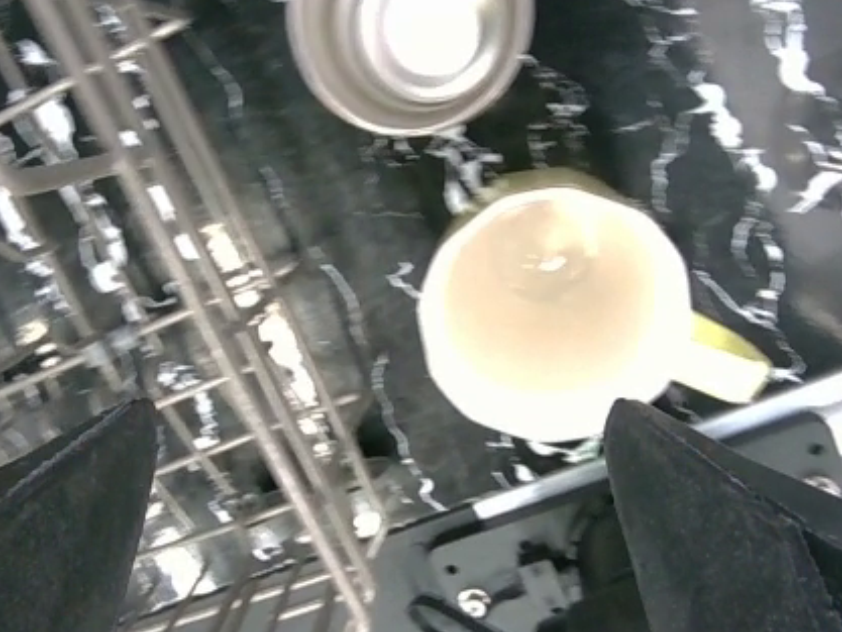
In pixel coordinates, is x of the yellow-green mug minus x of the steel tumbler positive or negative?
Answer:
positive
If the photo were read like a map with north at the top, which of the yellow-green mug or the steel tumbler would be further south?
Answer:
the yellow-green mug
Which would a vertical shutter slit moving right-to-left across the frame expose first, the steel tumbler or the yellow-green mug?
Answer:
the yellow-green mug
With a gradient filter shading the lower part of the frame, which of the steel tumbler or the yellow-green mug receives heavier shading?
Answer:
the yellow-green mug
